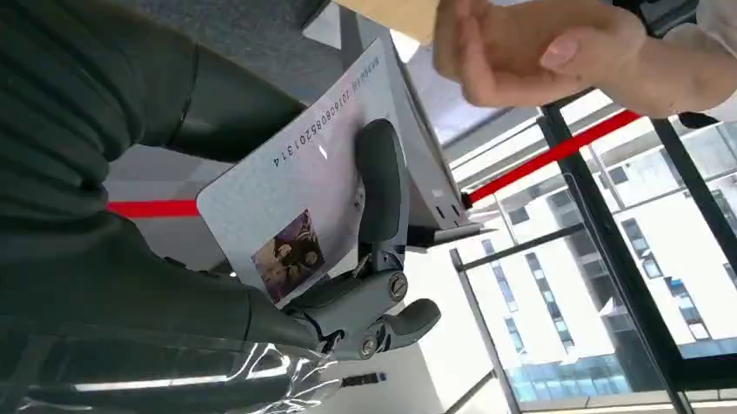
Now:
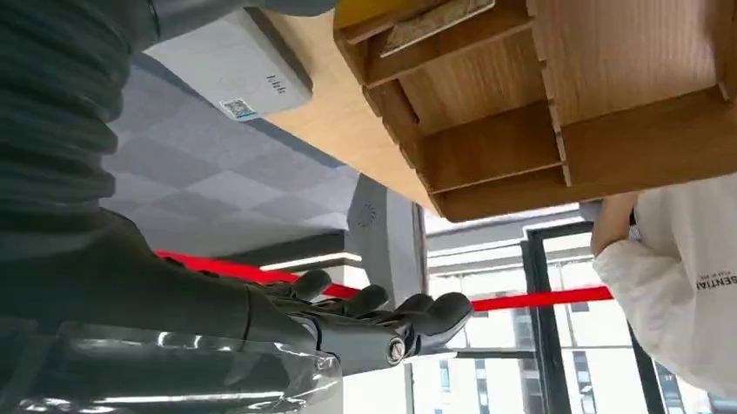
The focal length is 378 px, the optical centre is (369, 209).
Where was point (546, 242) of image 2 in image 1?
[563, 111]
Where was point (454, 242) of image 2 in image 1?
[472, 143]
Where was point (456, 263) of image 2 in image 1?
[481, 168]
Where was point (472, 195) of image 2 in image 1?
out of view
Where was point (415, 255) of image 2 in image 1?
[429, 149]
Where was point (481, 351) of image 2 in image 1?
[527, 242]
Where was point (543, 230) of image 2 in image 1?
[556, 101]
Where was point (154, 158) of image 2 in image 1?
[145, 153]
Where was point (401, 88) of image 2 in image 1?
out of view
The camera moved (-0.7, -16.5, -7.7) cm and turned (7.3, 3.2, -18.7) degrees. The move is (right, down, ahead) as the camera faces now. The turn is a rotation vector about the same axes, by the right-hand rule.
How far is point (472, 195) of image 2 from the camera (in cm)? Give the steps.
In image 1: out of view, so can't triangulate
Estimated depth ≈ 30.5 cm
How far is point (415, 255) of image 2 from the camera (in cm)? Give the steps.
In image 1: (429, 149)
Lens distortion: small
With the camera's turn undone = (429, 149) rotated by (-7.3, -3.2, 18.7) degrees = (415, 216)
Shift in y = 216 - 255 = -39 px
Pixels from centre = 216 - 209 = 7 px
Depth = (focal length × move down - pixels from centre × move ahead) / shift = (378 × (-16.5) - 7 × (-7.7)) / (-39) = (-6237 - (-53.9)) / (-39) = -6183.1 / (-39) = 158.5 cm
